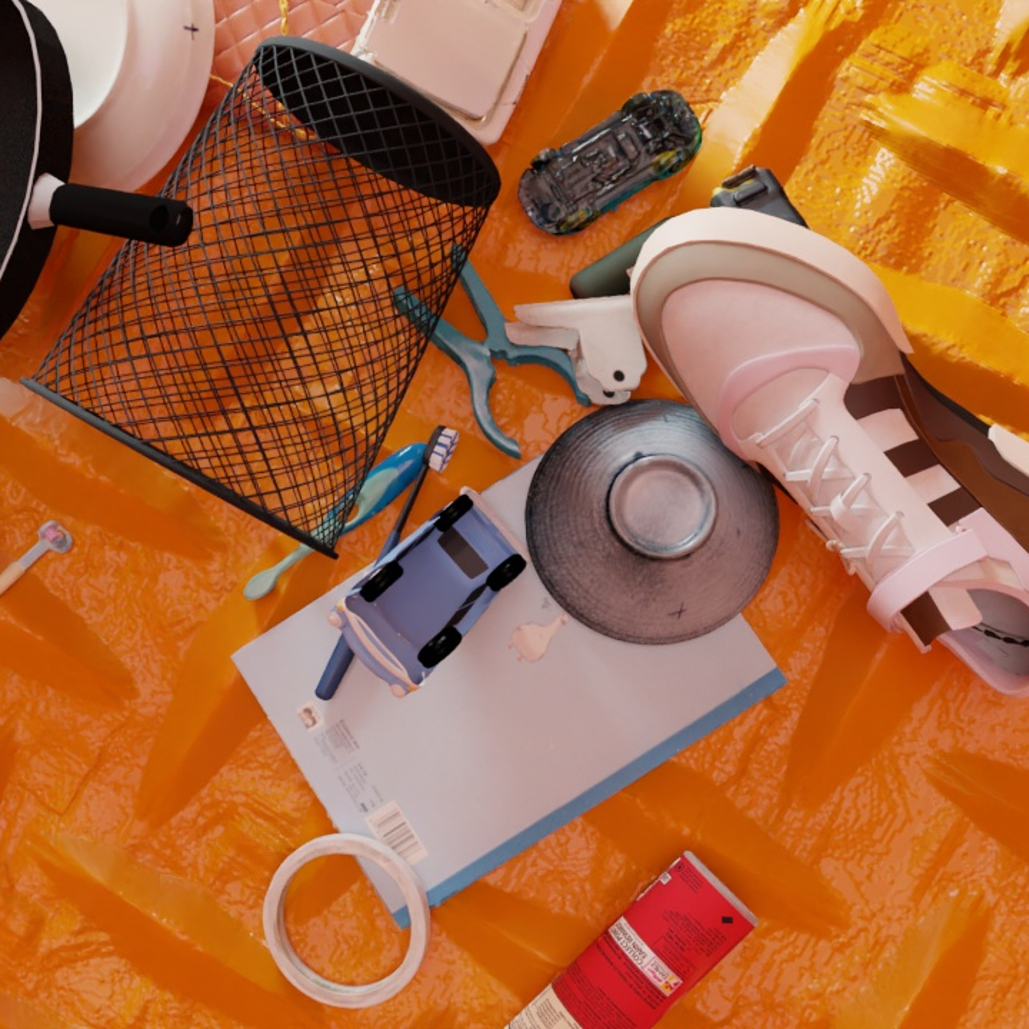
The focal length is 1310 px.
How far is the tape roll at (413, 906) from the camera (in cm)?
71.9
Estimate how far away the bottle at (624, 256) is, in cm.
73.1
